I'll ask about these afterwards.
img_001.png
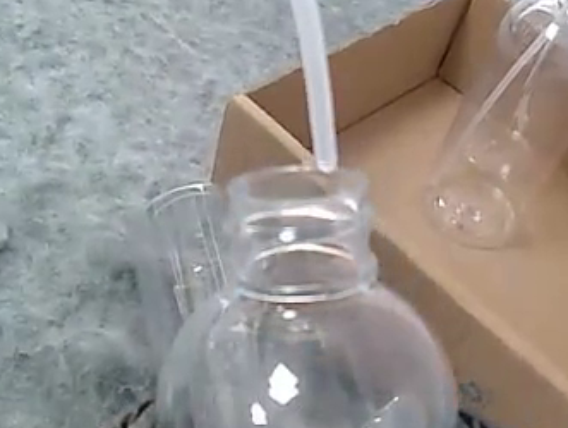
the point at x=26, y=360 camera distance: 23.5 centimetres
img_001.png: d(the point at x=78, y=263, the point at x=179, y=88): 9.9 centimetres
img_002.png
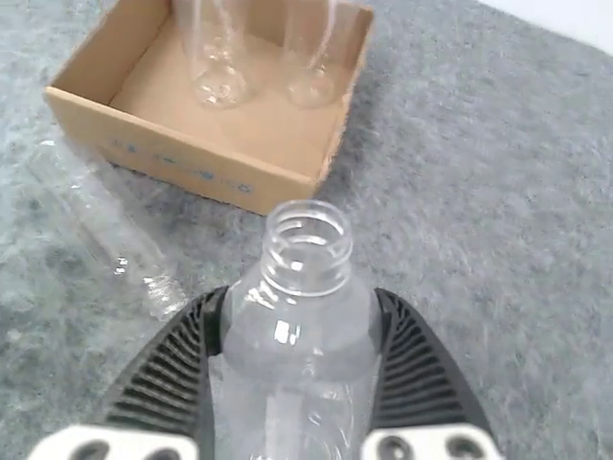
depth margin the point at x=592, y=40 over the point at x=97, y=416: 32.6 centimetres
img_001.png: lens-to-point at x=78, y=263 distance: 26.0 centimetres
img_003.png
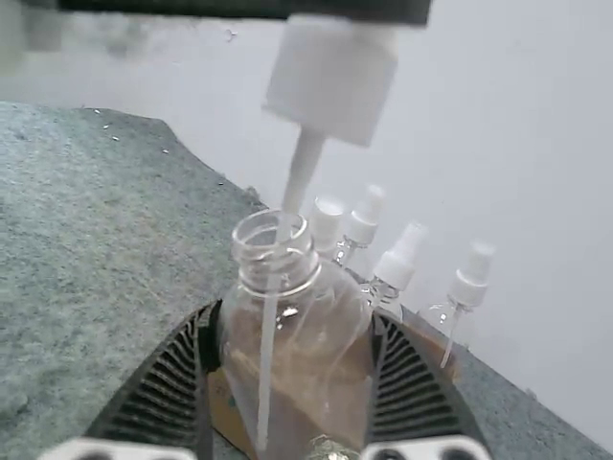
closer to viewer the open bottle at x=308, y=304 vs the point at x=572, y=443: the open bottle at x=308, y=304
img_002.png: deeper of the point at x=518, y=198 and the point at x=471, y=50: the point at x=471, y=50
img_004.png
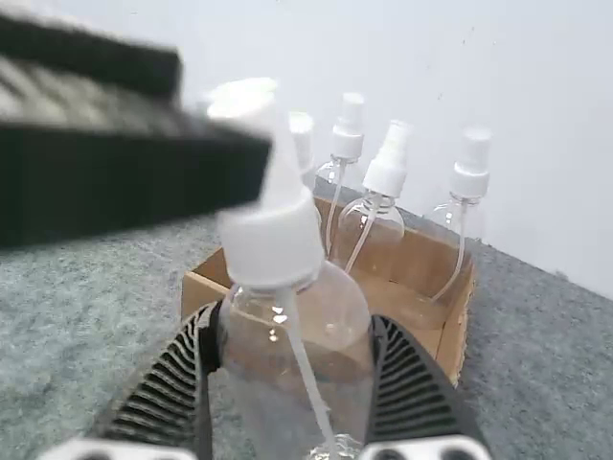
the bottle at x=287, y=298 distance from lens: 10.7 centimetres
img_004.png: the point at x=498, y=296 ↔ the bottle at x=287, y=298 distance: 38.7 centimetres
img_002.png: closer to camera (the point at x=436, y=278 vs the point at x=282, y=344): the point at x=282, y=344
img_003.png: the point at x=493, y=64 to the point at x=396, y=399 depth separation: 38.6 centimetres
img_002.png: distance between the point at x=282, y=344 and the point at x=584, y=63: 38.6 centimetres
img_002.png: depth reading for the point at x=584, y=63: 36.6 centimetres
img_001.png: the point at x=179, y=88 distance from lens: 32.8 centimetres
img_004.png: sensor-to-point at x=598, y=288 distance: 49.7 centimetres
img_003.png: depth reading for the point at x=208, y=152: 74.4 centimetres
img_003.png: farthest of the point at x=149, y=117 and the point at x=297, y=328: the point at x=149, y=117
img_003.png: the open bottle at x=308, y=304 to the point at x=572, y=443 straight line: 50.7 centimetres
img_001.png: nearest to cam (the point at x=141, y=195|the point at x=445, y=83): the point at x=141, y=195
